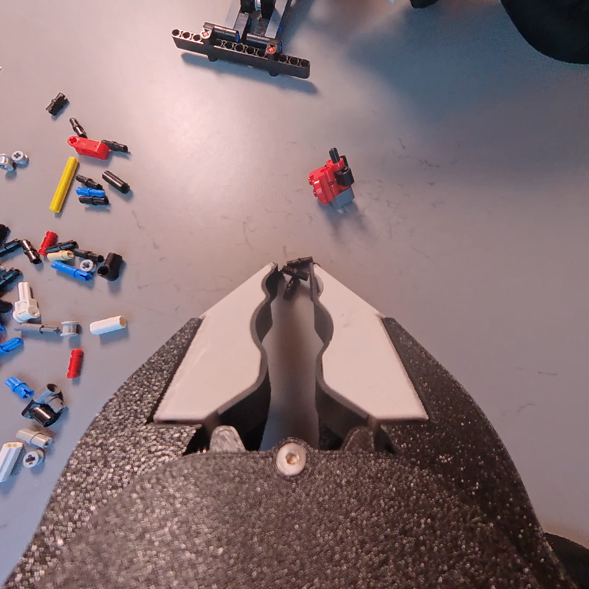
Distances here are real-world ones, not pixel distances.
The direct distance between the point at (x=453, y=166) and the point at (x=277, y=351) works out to 6.7 in.
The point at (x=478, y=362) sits 5.7 in from the camera.
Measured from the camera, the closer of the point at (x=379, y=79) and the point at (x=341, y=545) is the point at (x=341, y=545).
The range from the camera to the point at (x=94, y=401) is 5.7 in.
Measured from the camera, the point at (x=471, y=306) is 6.0 in away.
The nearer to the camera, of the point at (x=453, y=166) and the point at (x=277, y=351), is the point at (x=277, y=351).
